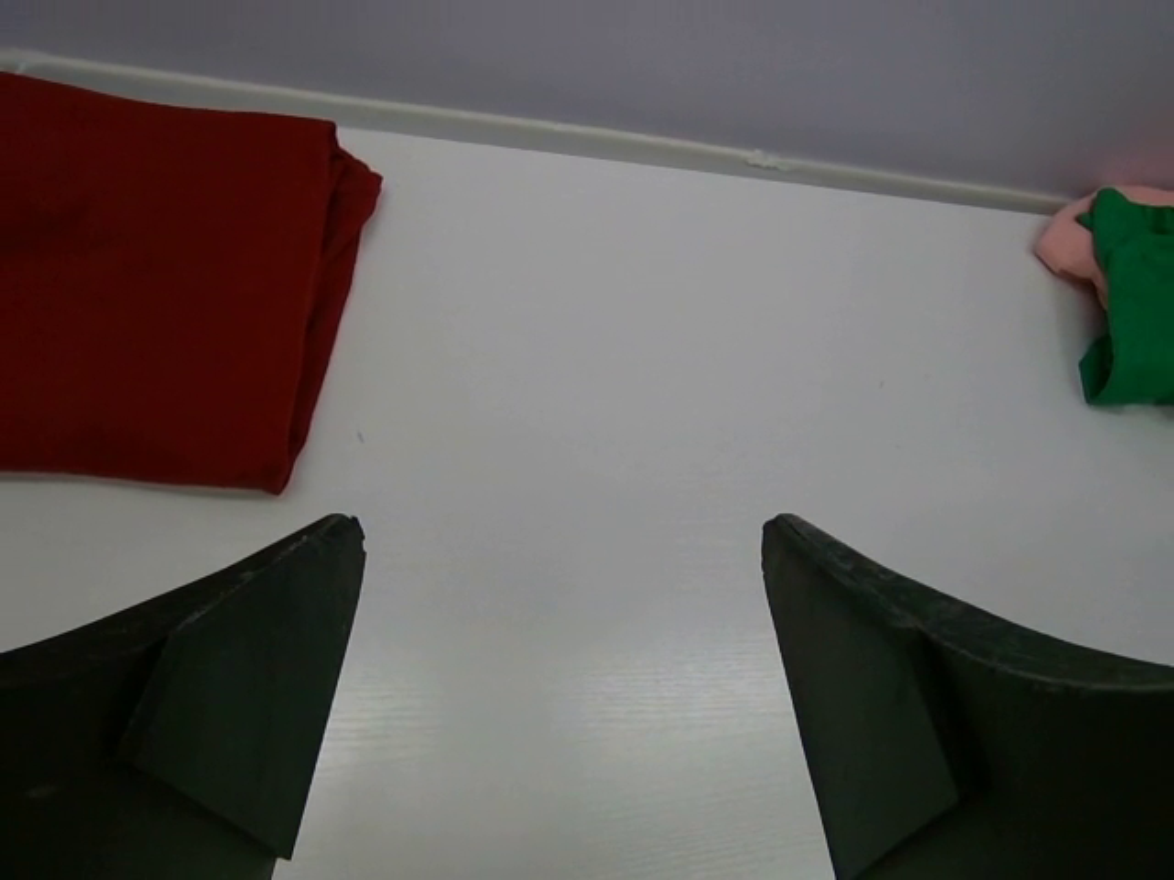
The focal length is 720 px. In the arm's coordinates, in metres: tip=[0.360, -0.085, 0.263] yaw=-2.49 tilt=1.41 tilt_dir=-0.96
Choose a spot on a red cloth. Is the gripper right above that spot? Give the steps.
Red cloth: pixel (180, 242)
Spot straight below the gripper: (464, 717)
Offset right in the picture ~ -0.178 m
Offset up in the picture ~ 0.234 m
Picture right, in the arm's axes = (cos(yaw), sin(yaw)) = (cos(-2.49), sin(-2.49)) = (-0.795, -0.606)
Picture up, in the arm's axes = (-sin(yaw), cos(yaw)) = (0.606, -0.795)
Move = offset right * picture right + offset up * picture up = -0.178 * (-0.795, -0.606) + 0.234 * (0.606, -0.795) = (0.283, -0.078) m
Target = tip + move = (0.360, -0.085) + (0.283, -0.078) = (0.643, -0.163) m
Distance to move = sqrt(0.283**2 + (-0.078)**2) = 0.294 m
Lined up (within 0.02 m)? 0.294 >= 0.02, so no
